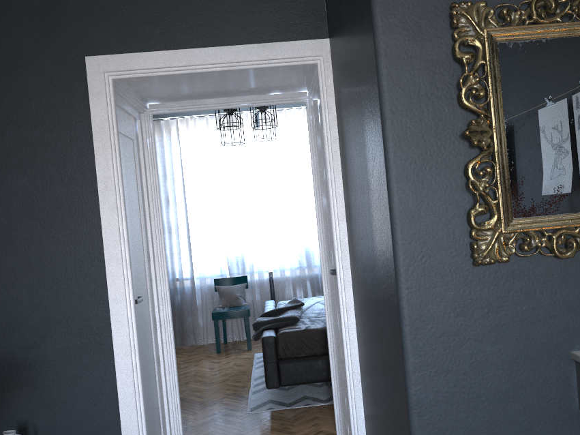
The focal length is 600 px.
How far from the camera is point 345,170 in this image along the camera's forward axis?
2724mm

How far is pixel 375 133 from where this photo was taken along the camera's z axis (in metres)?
1.90

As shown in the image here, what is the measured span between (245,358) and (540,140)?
201 inches

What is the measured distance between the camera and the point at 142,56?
9.32 ft

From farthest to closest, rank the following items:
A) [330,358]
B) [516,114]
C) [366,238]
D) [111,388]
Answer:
[330,358]
[111,388]
[366,238]
[516,114]

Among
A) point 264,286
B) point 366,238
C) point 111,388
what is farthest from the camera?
point 264,286

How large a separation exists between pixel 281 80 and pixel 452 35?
5.85 feet

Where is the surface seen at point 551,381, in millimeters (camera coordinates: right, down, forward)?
(781, 490, 1777)

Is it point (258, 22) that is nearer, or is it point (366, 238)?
point (366, 238)

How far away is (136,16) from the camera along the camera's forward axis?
2876 mm

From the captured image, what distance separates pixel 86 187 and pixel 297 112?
485cm

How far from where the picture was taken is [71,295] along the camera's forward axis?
2864 millimetres

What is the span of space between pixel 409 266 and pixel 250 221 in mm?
5749

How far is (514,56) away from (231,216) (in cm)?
587

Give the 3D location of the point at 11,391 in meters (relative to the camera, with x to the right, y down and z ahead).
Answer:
(-1.29, 0.81, 2.85)

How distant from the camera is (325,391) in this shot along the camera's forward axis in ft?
16.2

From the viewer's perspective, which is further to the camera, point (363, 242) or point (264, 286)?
point (264, 286)

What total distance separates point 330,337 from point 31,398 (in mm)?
1758

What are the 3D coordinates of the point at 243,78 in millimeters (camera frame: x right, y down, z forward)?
(-253, -760, 3329)

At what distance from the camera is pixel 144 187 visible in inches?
146

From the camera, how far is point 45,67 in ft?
9.40

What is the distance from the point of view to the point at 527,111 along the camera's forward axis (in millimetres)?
1756

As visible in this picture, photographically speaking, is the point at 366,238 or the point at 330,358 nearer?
the point at 366,238
